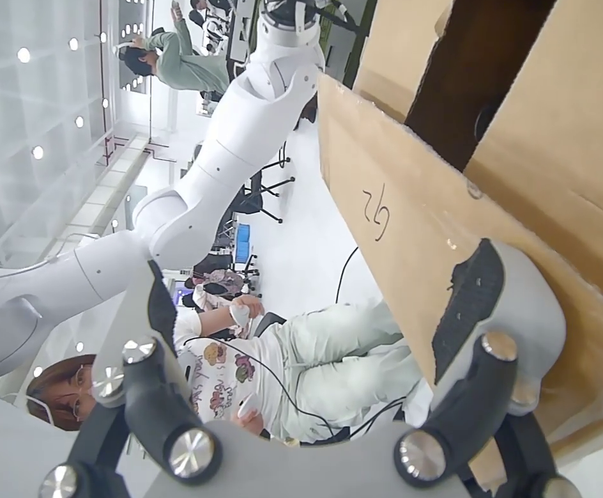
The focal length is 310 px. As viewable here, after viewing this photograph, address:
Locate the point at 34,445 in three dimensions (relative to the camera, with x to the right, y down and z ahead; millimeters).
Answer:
(-261, 191, 287)

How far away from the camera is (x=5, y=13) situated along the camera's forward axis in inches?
148.69

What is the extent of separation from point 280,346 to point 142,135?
6.723 m

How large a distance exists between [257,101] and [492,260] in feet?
1.313

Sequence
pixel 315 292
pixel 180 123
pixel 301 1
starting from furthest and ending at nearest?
pixel 180 123, pixel 315 292, pixel 301 1

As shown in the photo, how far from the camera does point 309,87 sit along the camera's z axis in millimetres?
415

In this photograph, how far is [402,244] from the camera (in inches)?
6.70

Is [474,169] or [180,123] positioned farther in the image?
[180,123]

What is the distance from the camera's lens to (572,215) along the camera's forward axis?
102 mm

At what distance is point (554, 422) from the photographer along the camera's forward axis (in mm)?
87

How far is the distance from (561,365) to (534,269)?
0.033 metres

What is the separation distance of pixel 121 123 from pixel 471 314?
761.5 cm

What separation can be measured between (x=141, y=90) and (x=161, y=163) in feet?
4.678

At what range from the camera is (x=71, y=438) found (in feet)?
1.055

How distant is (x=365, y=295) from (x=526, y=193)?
1.535 meters

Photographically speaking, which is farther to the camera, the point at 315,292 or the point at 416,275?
the point at 315,292

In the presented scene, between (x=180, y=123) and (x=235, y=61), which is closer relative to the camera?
(x=235, y=61)

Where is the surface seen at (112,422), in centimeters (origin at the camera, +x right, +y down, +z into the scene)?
(-4.7, 4.3, 7.5)

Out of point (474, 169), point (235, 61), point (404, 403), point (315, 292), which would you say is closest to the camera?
point (474, 169)

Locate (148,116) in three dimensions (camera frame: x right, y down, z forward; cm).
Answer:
(-311.0, -267.0, 609.4)

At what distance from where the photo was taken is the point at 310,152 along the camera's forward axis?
2.755 meters

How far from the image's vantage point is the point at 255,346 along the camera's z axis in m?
1.033

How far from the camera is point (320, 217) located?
7.779ft
